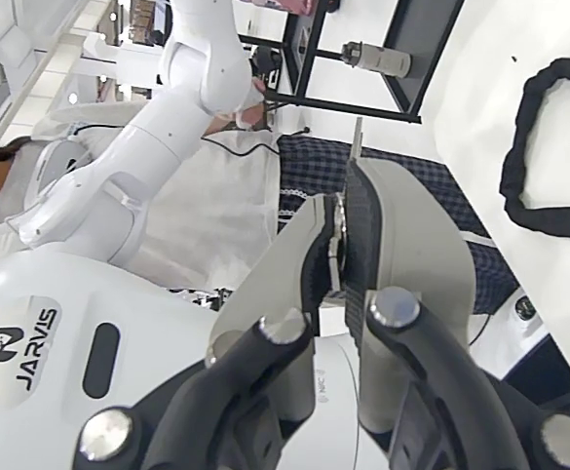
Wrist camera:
the spot at pixel x=232, y=98 camera distance = 696 millimetres.
viewer distance to the spot at pixel x=294, y=30 = 1348 millimetres.
camera depth of the spot at pixel x=273, y=3 = 1243 millimetres.
the spot at pixel x=397, y=363 z distance from camera = 83 millimetres.
